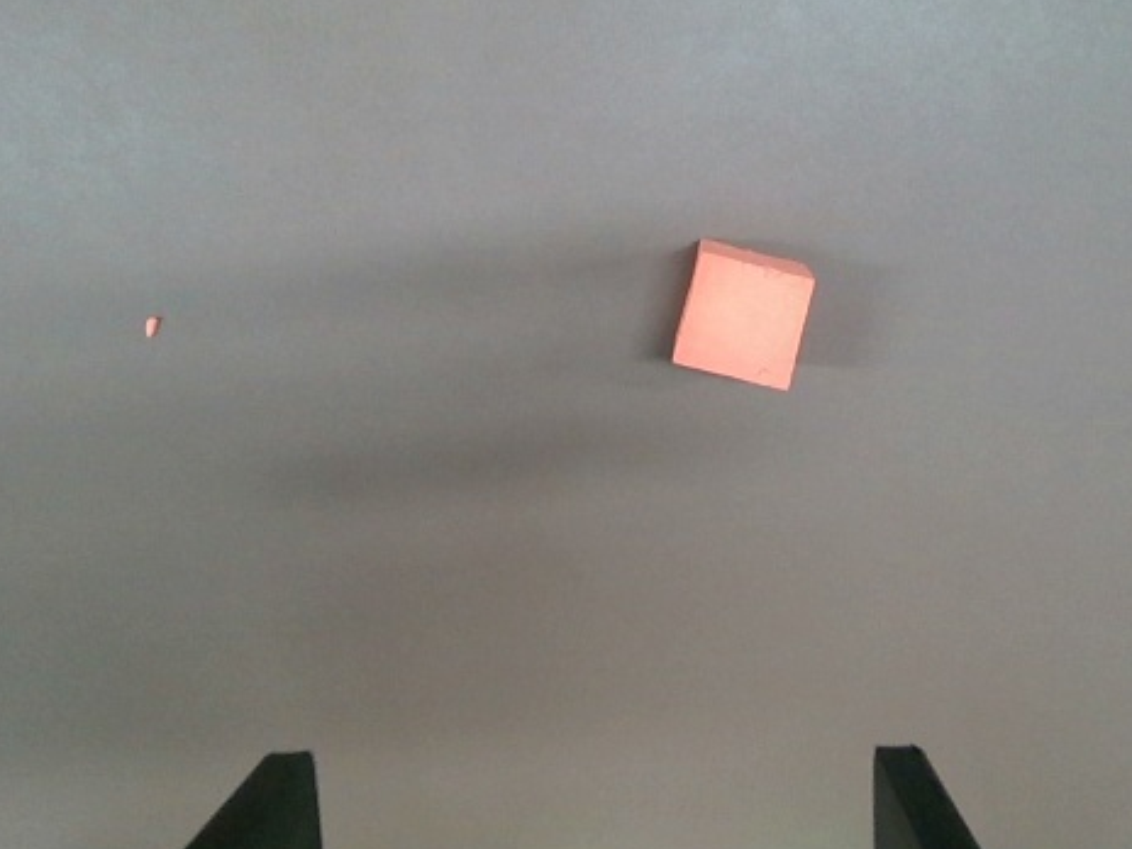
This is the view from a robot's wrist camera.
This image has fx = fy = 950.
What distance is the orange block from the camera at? 48 cm.
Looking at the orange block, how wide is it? 6 cm.
